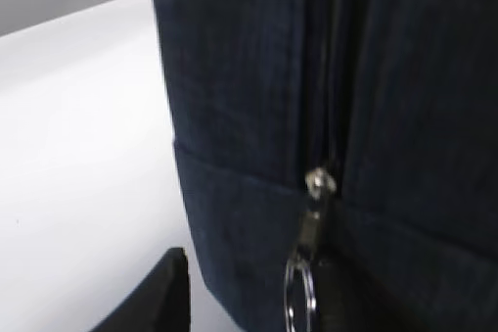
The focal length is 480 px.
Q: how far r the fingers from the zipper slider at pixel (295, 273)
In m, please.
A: 0.013 metres
